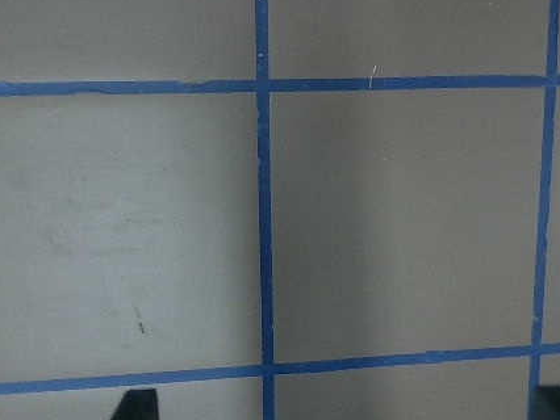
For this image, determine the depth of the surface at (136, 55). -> ~18.1 in.
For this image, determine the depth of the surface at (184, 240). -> ~19.4 in.
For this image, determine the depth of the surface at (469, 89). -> ~19.3 in.
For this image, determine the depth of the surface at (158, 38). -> ~18.1 in.
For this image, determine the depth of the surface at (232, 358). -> ~20.4 in.
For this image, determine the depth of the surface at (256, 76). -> ~18.6 in.
